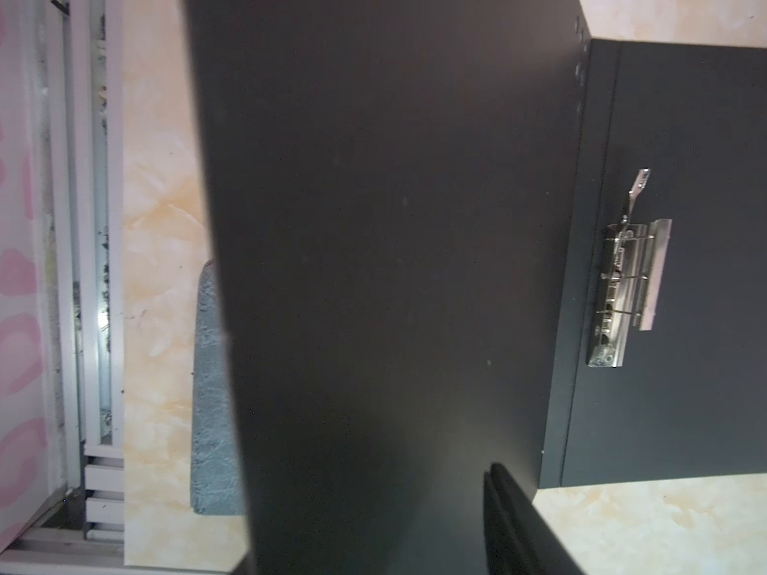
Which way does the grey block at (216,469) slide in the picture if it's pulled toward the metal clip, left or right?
right
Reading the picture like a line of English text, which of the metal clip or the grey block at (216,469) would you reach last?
the metal clip
